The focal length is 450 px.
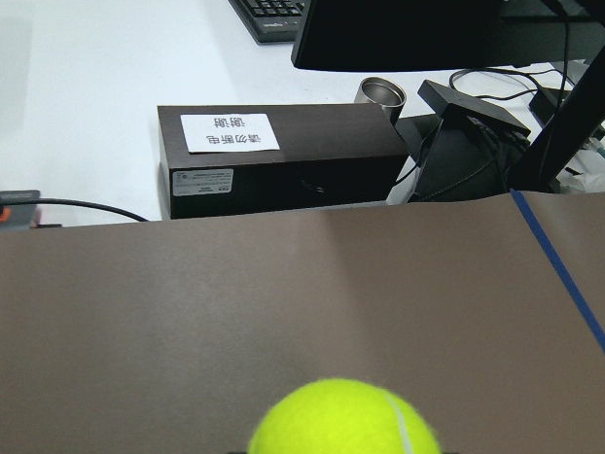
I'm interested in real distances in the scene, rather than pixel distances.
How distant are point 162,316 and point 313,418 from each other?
14.9cm

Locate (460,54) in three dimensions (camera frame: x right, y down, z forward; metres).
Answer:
(0.148, -0.161, 0.420)

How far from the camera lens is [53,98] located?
0.47m

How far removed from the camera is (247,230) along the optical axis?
297 millimetres

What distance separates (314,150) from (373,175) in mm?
65

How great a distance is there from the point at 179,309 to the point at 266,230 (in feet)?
0.26

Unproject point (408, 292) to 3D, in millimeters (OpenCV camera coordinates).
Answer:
(69, 43, 294)

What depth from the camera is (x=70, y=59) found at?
0.52 metres

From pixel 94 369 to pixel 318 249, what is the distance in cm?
14.8

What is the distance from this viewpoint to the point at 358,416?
0.12m

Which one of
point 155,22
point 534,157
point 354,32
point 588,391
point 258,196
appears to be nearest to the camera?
point 588,391

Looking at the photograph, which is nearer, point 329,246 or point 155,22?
point 329,246

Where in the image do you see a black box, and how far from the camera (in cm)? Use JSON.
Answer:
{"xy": [276, 157], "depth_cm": 39.0}

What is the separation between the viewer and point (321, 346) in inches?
10.15

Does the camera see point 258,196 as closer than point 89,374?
No

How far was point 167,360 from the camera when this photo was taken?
0.23 m

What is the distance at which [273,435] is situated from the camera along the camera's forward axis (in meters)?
0.13

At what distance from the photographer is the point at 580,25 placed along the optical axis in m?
0.44
